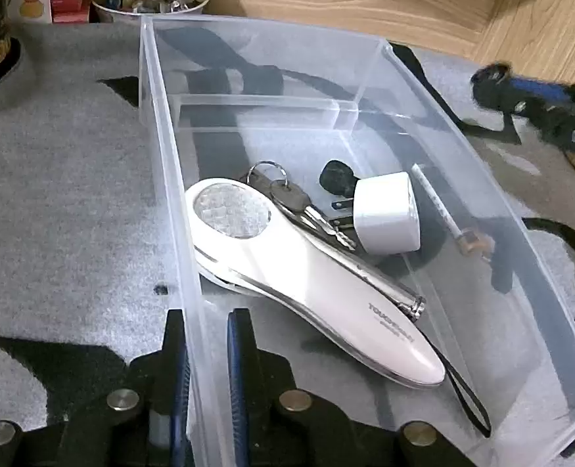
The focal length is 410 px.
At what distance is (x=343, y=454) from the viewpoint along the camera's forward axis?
2.54 inches

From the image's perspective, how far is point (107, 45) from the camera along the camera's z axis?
0.26 metres

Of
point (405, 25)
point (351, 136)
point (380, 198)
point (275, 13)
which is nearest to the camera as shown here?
point (380, 198)

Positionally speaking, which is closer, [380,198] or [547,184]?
[380,198]

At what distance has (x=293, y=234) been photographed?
0.18 metres

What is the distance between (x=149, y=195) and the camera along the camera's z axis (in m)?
0.21

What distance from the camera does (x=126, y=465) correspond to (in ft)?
0.20

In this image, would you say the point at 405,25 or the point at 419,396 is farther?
the point at 405,25

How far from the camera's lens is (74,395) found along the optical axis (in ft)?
0.46

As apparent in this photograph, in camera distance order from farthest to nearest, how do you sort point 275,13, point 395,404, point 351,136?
1. point 275,13
2. point 351,136
3. point 395,404

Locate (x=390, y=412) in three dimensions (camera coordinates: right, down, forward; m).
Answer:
(0.052, 0.085, 0.177)

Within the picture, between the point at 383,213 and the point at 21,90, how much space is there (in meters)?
0.24

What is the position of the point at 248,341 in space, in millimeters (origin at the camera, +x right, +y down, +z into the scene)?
(-9, 28, 101)

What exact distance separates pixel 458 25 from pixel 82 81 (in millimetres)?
500

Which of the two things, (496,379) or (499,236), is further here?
(496,379)

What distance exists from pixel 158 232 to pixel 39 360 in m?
0.09

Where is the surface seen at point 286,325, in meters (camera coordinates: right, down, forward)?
(0.000, 0.044, 0.191)

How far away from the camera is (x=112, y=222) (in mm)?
196

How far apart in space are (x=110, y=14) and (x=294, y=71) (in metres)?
0.16

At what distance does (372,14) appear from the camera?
446 millimetres

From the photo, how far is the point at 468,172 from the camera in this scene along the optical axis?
0.650 ft

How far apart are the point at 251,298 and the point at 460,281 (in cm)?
11.7

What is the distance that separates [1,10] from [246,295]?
0.23m
